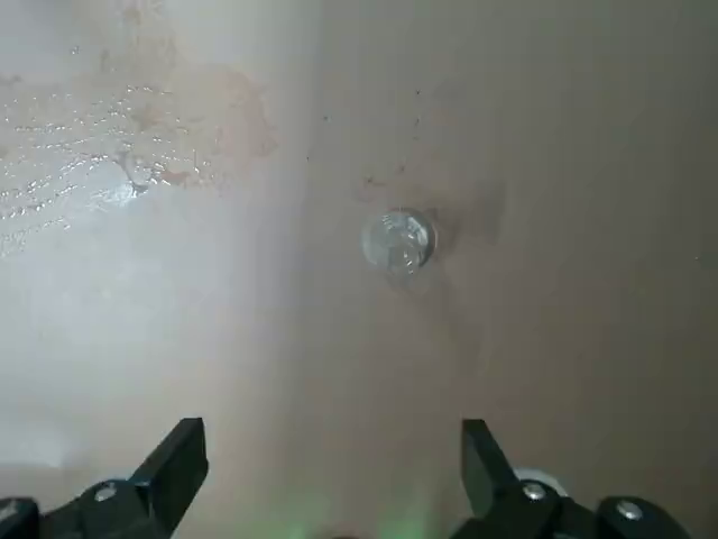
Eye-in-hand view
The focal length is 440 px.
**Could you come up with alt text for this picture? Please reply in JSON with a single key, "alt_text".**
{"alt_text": "Looking past two black gripper fingers at a small clear glass-like object on a pale, stained surface with shiny droplets."}

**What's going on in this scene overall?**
A gripper with two dark fingers is open over a pale, dimly lit surface. A small, clear, round object sits near the middle, casting soft shadows. At the upper left there are brownish stains and a scatter of shiny droplets.

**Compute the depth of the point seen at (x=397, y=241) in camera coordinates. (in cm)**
59 centimetres

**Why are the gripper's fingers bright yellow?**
They aren't yellow; they're black.

